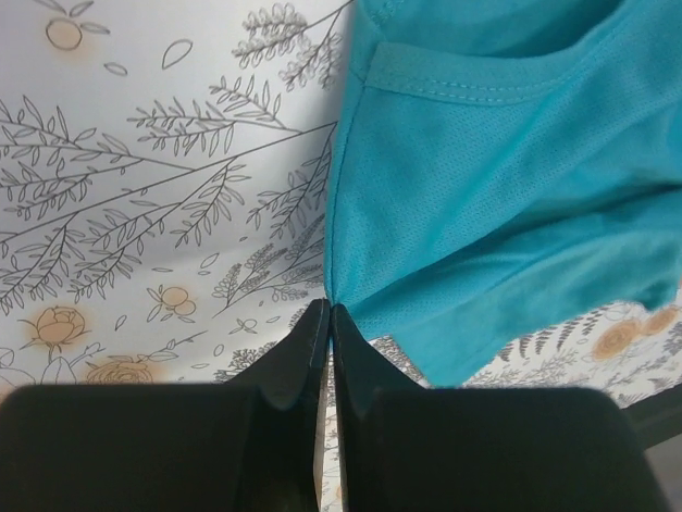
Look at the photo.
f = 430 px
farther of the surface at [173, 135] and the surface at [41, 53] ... the surface at [173, 135]
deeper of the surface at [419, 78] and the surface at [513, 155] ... the surface at [513, 155]
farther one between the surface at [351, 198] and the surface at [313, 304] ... the surface at [351, 198]
